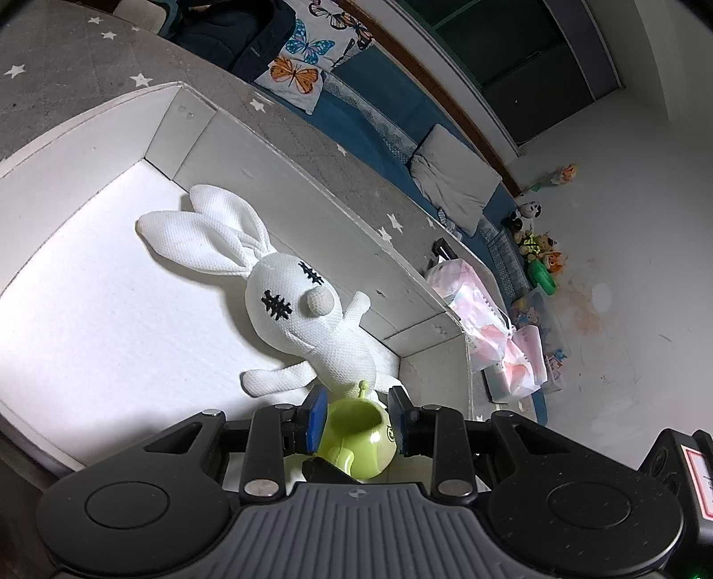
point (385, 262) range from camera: 0.22 m
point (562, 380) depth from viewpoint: 1.76 m
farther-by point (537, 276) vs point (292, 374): 1.74 m
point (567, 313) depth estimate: 1.88 m
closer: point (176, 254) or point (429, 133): Point (176, 254)
